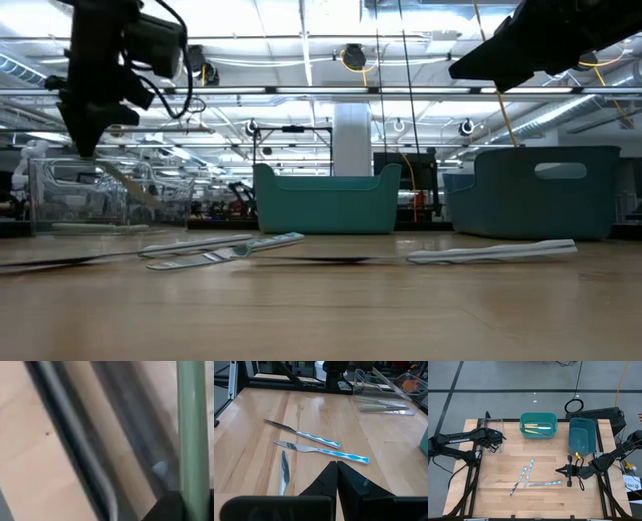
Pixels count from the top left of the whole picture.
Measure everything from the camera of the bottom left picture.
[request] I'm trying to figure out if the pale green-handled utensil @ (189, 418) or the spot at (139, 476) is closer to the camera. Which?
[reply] pale green-handled utensil @ (189, 418)
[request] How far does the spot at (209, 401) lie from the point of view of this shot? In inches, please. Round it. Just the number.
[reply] 9
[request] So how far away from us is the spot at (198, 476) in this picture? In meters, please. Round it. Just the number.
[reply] 0.10
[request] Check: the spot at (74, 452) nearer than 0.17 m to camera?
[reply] No.
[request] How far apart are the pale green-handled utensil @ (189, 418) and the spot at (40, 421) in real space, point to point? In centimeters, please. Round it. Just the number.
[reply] 23
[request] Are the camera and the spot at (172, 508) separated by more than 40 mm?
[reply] Yes.
